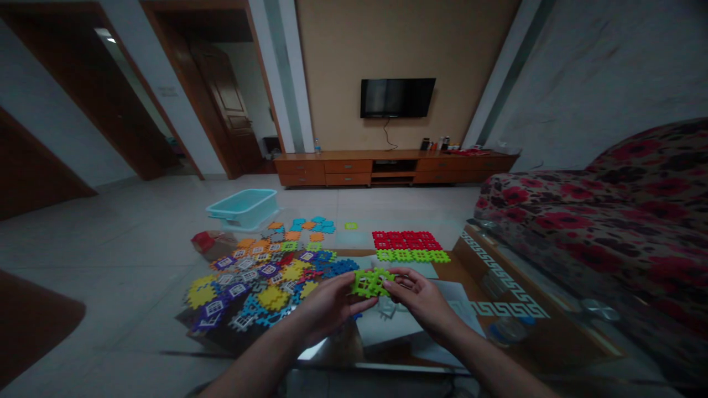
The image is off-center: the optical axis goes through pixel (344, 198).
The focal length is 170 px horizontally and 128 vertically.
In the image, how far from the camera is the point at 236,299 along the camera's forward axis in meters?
0.429

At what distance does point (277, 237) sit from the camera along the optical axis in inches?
25.49

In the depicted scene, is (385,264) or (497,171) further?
(497,171)

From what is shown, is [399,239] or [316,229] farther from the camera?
[316,229]

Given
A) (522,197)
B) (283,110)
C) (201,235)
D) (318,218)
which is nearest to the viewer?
(318,218)

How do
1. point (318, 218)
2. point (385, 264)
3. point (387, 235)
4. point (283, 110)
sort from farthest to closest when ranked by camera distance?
point (283, 110) > point (318, 218) > point (387, 235) > point (385, 264)

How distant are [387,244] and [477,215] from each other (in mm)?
1061

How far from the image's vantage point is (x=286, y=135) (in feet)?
6.538

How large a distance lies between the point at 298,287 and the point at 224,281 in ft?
0.703

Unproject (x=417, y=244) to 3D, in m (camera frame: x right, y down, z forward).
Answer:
(0.251, 0.211, 0.591)

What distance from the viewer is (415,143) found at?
2087mm

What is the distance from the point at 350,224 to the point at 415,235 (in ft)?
0.839

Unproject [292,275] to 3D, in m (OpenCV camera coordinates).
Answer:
(-0.147, 0.290, 0.486)

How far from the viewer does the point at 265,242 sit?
0.627 m

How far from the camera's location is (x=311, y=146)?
2090mm

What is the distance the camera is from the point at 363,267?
52.5 centimetres

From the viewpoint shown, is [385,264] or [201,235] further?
[201,235]

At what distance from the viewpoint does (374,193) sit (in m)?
1.958

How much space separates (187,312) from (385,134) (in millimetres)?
2244

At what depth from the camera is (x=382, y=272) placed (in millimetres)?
324

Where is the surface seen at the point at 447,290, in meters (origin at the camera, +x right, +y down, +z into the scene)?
(0.428, 0.510, 0.715)

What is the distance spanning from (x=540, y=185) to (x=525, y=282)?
2.546ft

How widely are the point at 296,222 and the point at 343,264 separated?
13.15 inches
